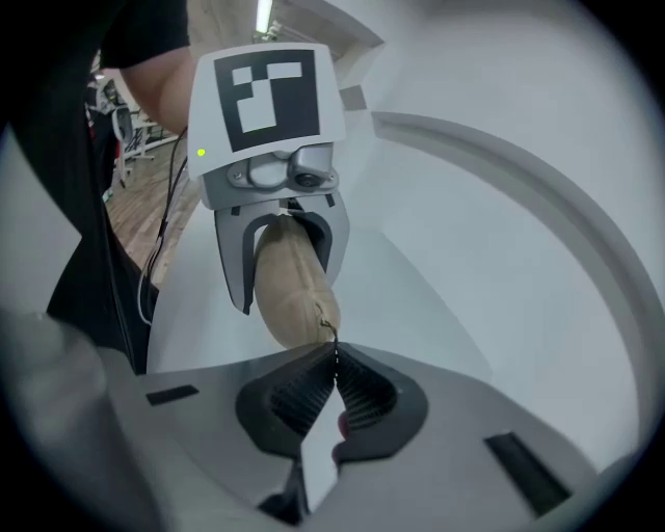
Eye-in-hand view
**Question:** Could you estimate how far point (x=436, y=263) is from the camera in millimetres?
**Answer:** 729 mm.

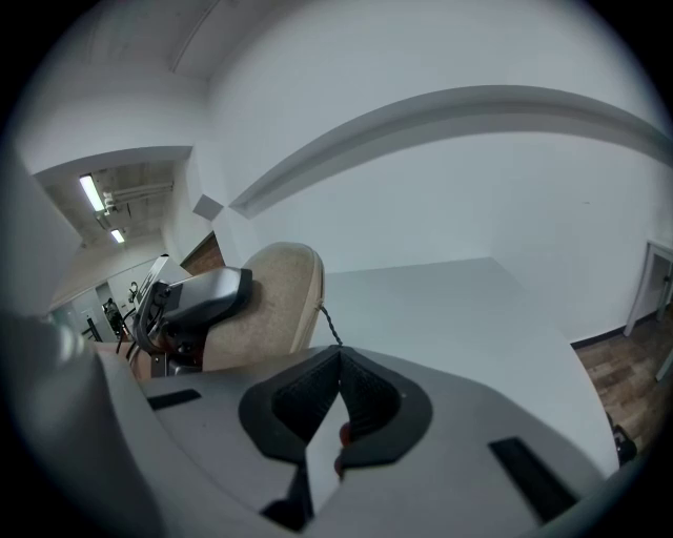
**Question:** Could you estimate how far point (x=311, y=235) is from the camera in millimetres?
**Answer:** 1025 mm.

